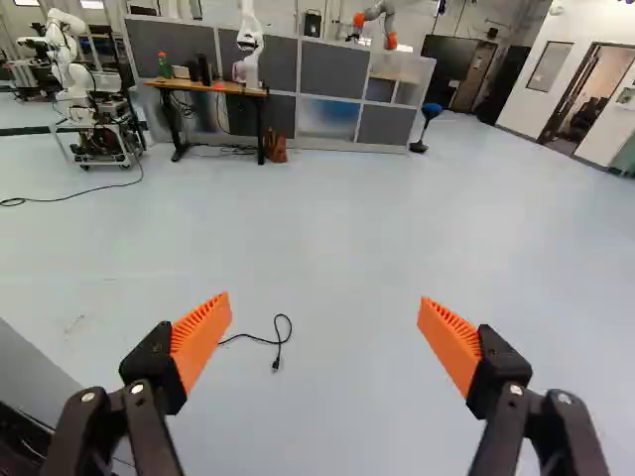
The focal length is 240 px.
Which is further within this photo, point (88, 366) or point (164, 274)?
point (164, 274)

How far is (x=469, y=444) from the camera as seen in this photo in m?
0.918

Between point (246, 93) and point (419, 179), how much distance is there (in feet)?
7.062

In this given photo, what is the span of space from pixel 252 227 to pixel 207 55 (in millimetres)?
2174

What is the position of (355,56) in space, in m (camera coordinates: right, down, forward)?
(0.326, -2.334, 2.800)

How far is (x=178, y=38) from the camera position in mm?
2346

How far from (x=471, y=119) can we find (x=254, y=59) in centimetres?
758.0

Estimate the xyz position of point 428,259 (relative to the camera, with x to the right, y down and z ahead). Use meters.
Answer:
(0.741, 0.063, 1.764)

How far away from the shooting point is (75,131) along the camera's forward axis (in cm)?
199.1

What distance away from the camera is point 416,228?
206.6cm

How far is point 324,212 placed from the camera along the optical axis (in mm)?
2102

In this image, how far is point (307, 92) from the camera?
292.7 cm

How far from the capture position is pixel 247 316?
1.224 metres

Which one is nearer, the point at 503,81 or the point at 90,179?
the point at 90,179

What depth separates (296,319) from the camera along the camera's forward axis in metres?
1.250

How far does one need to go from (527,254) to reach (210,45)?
12.058ft

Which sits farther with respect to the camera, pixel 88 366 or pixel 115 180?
pixel 115 180

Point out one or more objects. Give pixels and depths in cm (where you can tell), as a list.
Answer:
- black cable [280,332]
- floor [337,239]: 183.0 cm
